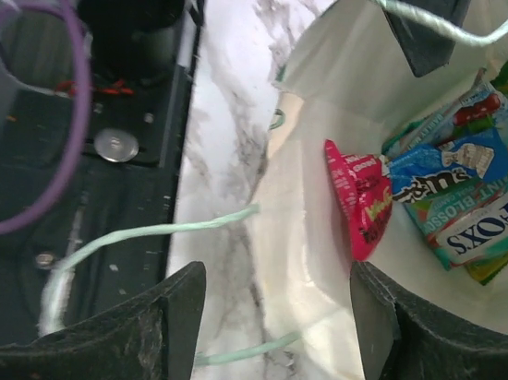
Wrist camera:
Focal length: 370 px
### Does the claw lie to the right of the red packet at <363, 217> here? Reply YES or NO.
NO

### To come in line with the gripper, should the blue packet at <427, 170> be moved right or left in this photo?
Left

